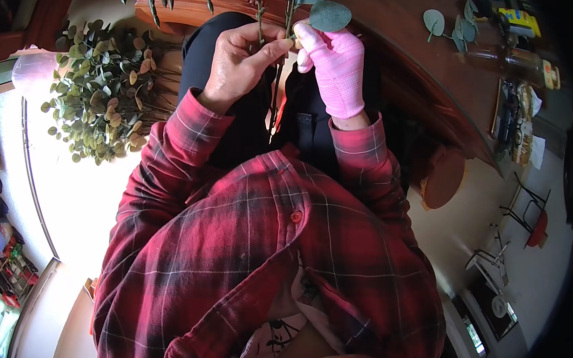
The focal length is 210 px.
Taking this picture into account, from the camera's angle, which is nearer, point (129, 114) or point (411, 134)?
point (129, 114)

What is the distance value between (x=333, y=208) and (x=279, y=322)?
118 mm

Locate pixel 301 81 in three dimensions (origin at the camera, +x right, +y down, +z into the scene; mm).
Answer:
(27, -151, 297)

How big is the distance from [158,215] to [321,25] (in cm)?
29.7

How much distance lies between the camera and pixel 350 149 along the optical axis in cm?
27.1

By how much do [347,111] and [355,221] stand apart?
12.8 centimetres

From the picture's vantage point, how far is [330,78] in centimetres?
20.6

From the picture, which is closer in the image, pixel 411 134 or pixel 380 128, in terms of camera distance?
pixel 380 128

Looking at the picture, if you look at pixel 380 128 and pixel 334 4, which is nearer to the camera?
pixel 334 4

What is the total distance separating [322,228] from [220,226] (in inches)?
3.67

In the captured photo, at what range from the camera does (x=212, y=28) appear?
21.8cm

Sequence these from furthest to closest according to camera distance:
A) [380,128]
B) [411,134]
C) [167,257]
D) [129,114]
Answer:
1. [411,134]
2. [129,114]
3. [380,128]
4. [167,257]

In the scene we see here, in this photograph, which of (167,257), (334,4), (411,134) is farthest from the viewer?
(411,134)

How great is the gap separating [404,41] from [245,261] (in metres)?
0.343

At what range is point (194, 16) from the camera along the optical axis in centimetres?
32.4

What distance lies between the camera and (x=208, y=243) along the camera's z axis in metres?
0.156

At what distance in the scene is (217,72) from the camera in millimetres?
202

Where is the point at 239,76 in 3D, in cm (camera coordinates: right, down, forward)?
(-4.8, -11.2, 20.2)

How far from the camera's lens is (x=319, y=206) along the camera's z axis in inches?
8.11

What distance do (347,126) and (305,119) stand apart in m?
0.077

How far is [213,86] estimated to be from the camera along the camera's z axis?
213mm

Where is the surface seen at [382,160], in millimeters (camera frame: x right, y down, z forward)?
(140, -26, 280)

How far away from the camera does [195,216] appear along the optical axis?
184mm
